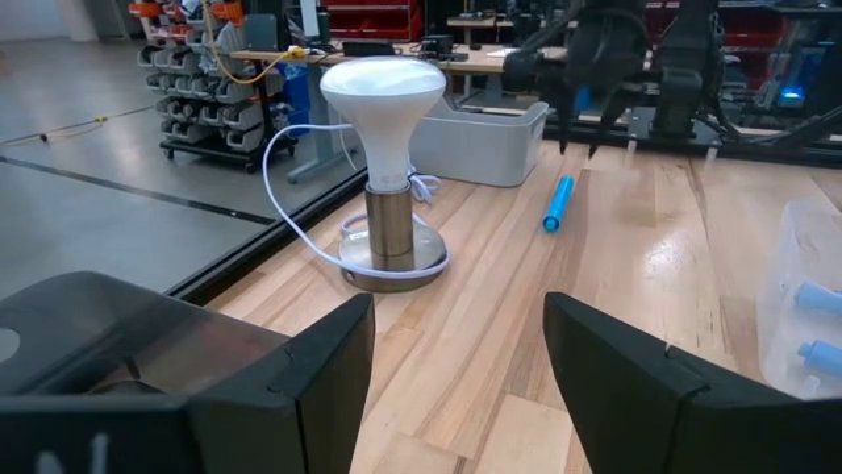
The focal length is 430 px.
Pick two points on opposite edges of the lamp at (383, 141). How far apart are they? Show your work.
Real size ≈ 18.5 cm
Endpoints: (383, 57), (385, 290)
Size in the image = √((385 - 383)² + (290 - 57)²) = 233 px
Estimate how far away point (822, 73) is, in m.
3.401
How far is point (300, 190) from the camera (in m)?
2.747
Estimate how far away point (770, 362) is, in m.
0.280
